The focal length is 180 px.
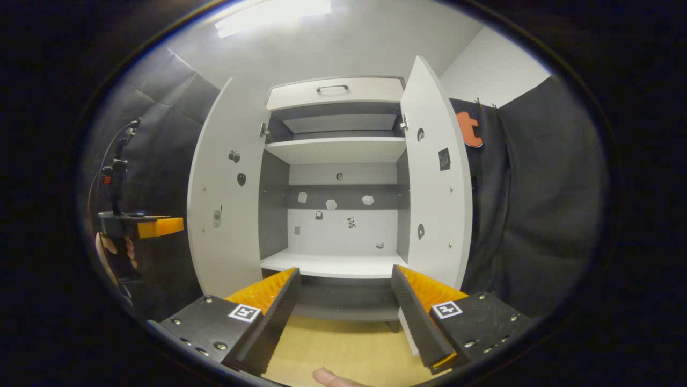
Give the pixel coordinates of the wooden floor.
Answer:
[344,349]

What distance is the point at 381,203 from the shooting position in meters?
0.788

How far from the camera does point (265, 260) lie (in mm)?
556

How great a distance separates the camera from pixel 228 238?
1.324 ft

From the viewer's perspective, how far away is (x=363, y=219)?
2.607 feet

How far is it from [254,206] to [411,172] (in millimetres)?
523

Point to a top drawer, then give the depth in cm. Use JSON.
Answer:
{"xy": [336, 91], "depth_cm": 50.0}

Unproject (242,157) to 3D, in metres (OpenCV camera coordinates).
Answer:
(-0.329, -0.147, 0.470)

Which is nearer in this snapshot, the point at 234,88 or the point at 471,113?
the point at 234,88

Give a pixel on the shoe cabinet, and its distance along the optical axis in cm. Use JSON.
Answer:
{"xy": [333, 266], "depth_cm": 52.9}

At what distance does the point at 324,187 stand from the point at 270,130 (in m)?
0.386

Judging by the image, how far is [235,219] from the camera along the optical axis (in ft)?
1.449

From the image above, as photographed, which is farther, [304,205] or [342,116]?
[304,205]

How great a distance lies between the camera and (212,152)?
34.0cm

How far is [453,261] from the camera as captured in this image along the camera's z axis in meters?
0.202

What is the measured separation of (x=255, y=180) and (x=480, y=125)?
1269 millimetres

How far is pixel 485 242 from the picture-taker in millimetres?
706

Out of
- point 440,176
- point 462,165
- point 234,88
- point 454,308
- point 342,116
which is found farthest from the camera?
point 342,116

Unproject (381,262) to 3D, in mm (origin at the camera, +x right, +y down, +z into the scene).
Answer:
(134, 267, 571)

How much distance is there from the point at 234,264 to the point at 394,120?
0.837 m
